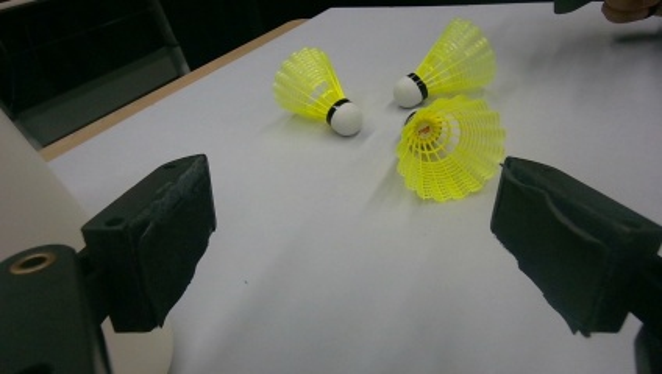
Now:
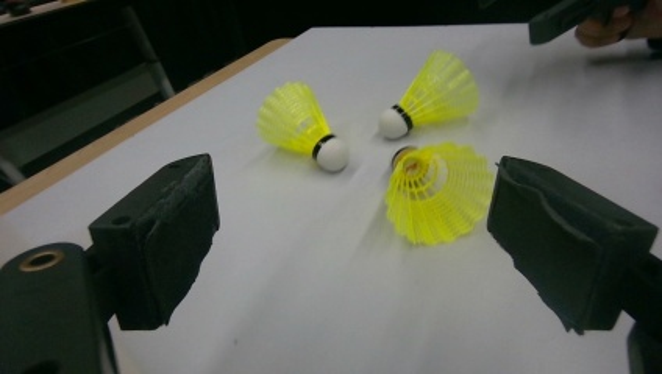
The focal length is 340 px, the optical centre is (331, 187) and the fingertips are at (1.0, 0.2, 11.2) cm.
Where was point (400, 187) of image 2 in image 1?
[412, 148]
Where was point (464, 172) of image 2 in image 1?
[477, 132]
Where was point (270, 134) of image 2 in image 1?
[286, 99]
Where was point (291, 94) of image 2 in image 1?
[308, 59]
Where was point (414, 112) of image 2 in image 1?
[429, 81]
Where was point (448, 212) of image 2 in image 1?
[459, 172]
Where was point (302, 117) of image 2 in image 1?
[317, 81]
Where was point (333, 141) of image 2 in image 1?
[347, 105]
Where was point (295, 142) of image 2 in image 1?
[311, 106]
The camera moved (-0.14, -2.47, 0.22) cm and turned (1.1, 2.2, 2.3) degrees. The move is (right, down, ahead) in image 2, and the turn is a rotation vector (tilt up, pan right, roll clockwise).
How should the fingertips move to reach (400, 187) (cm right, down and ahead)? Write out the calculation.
In image 1: (412, 148)
Lens distortion: small
Without the rotation = (412, 148) rotated by (-1.1, -2.2, -2.3) degrees = (397, 152)
Parallax in y = 152 - 187 = -35 px
Pixels from centre = 152 - 187 = -35 px
Depth = (focal length * move down - pixels from centre * move ahead) / parallax = (340 * (-2.47) - (-35) * 0.22) / (-35) = (-839.8 - (-7.7)) / (-35) = -832.1 / (-35) = 23.8 cm
Right of the camera = (x - centre x) * depth / focal length = (400 - 331) * 23.8 / 340 = 4.8 cm
Down from the camera = (y - centre y) * depth / focal length = (187 - 187) * 23.8 / 340 = 0.0 cm
From the fingertips = (right, down, depth) - fingertips = (4.8, 0.0, 23.8) - (1.0, 0.2, 11.2) = (3.8, -0.2, 12.6) cm
If I closed now, would that point be between the fingertips? no
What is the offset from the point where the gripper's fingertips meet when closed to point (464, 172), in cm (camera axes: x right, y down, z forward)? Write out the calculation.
In image 1: (477, 132)
Lens distortion: small
Without the rotation = (477, 132) rotated by (-1.1, -2.2, -2.3) degrees = (459, 134)
Parallax in y = 134 - 172 = -38 px
Pixels from centre = 134 - 187 = -53 px
Depth = (focal length * move down - pixels from centre * move ahead) / parallax = (340 * (-2.47) - (-53) * 0.22) / (-38) = (-839.8 - (-11.66)) / (-38) = -828.14 / (-38) = 21.8 cm
Right of the camera = (x - centre x) * depth / focal length = (464 - 331) * 21.8 / 340 = 8.5 cm
Down from the camera = (y - centre y) * depth / focal length = (172 - 187) * 21.8 / 340 = -1.0 cm
From the fingertips = (right, down, depth) - fingertips = (8.5, -1.0, 21.8) - (1.0, 0.2, 11.2) = (7.5, -1.2, 10.6) cm
If I closed now, would that point be between the fingertips? no
